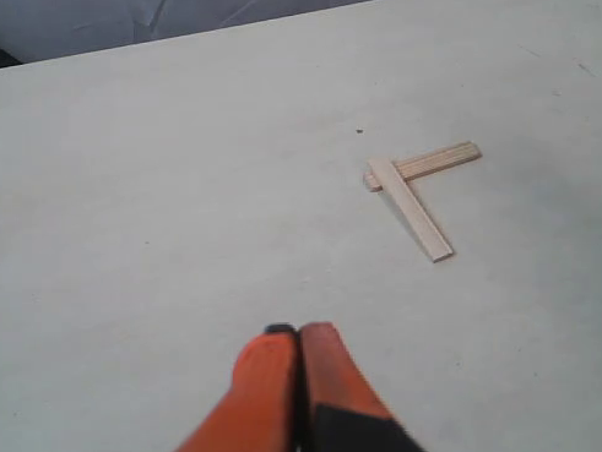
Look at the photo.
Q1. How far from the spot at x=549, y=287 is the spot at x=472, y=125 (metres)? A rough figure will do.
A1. 0.18 metres

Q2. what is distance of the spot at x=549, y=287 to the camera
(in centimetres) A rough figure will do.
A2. 48 centimetres

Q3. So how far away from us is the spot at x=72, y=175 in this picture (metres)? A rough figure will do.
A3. 0.54 metres

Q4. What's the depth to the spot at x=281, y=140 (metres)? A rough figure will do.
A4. 0.57 metres

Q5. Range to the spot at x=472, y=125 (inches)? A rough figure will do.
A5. 23 inches

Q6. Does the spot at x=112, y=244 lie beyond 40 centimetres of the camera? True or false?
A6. True

